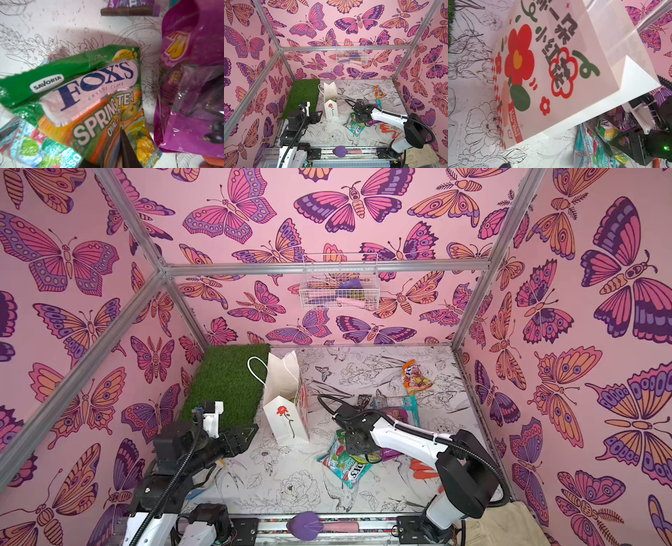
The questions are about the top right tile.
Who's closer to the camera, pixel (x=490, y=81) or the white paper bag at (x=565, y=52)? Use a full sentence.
Depth-wise, of pixel (x=490, y=81) and the white paper bag at (x=565, y=52), the nearer is the white paper bag at (x=565, y=52).
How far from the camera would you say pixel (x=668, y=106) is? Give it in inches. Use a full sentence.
The estimated depth of pixel (x=668, y=106) from the camera is 10.3 inches.
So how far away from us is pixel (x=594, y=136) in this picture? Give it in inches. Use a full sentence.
The camera sees pixel (x=594, y=136) at a depth of 15.9 inches.
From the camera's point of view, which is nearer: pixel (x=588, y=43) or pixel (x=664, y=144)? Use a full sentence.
Comparing pixel (x=588, y=43) with pixel (x=664, y=144), the nearer to the camera is pixel (x=588, y=43).
